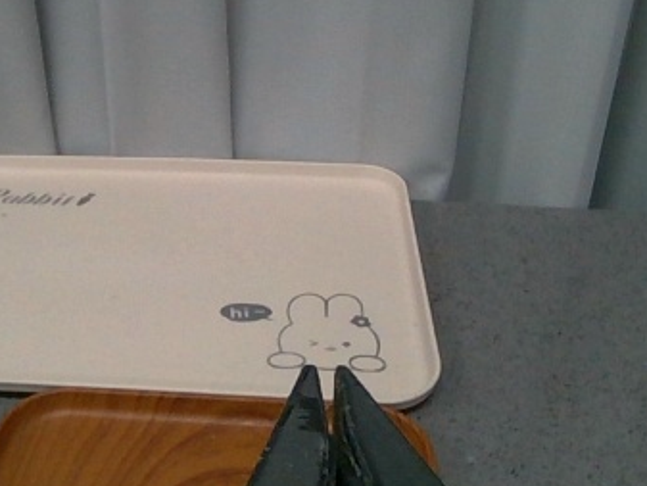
closer to camera (the point at column 557, row 410 vs the point at column 39, row 93): the point at column 557, row 410
true distance the point at column 95, row 479 to the point at column 498, row 35: 0.41 m
the point at column 613, row 29 or the point at column 423, row 423 farther away: the point at column 613, row 29
the point at column 486, row 296 distance from viewpoint: 0.51 m
estimated depth of the point at column 498, row 35: 0.57 m
direct distance the point at column 39, row 93–the point at column 486, row 296: 0.37 m
distance from camera to the point at column 95, row 479: 0.37 m
